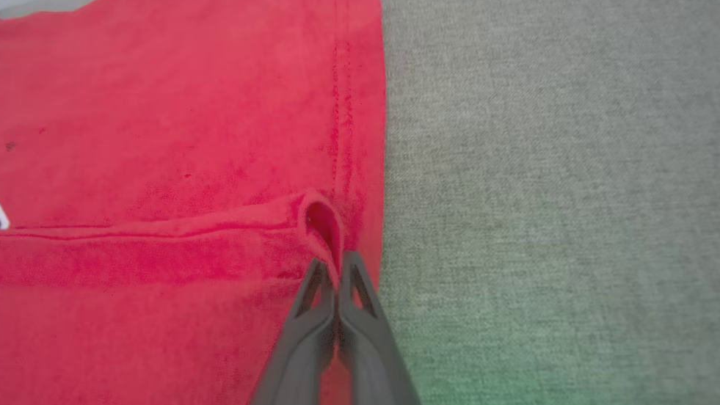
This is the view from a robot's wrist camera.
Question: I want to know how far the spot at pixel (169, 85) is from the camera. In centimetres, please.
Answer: Approx. 14.4 centimetres.

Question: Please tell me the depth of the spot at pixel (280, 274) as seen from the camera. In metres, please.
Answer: Approx. 0.106 metres.

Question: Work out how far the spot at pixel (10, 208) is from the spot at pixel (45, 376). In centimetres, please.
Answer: Approx. 6.7 centimetres.

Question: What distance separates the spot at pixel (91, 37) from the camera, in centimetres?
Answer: Approx. 16.6 centimetres.

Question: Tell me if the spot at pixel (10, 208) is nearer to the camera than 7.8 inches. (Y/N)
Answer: Y.

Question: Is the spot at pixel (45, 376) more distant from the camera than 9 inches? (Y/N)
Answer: N.

